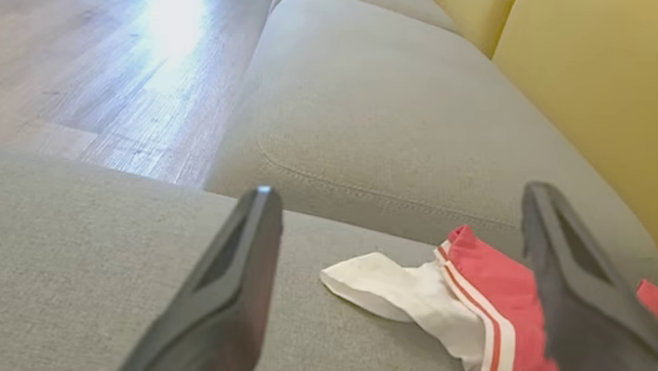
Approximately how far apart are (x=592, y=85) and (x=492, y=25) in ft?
2.304

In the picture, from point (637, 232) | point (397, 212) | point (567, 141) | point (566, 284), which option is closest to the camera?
point (566, 284)

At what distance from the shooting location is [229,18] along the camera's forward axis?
2.477 m

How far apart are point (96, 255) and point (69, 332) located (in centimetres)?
7.0

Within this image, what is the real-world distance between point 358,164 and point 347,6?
88.1 cm

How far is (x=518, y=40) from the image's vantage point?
152.0cm

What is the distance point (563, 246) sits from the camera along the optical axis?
3.36 inches

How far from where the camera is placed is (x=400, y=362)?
0.349 m

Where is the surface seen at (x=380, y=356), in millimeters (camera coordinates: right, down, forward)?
(30, 97, 350)

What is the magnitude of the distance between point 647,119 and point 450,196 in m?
0.439

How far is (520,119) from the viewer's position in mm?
1000

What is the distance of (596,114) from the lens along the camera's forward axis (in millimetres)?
1055

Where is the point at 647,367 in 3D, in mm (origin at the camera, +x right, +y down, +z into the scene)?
(37, 21, 68)

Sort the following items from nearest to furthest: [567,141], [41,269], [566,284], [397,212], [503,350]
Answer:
[566,284] → [503,350] → [41,269] → [397,212] → [567,141]

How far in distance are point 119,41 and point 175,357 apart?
192.1 centimetres

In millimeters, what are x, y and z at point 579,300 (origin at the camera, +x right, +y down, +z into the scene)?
(33, 15, 77)

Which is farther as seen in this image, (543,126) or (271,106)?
(543,126)

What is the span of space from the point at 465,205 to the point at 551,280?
609 millimetres

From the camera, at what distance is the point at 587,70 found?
1.125 metres

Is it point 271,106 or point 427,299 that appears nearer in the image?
point 427,299

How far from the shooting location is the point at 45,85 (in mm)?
1456

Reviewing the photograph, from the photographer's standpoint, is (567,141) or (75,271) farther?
(567,141)

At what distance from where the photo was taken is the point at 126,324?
328mm
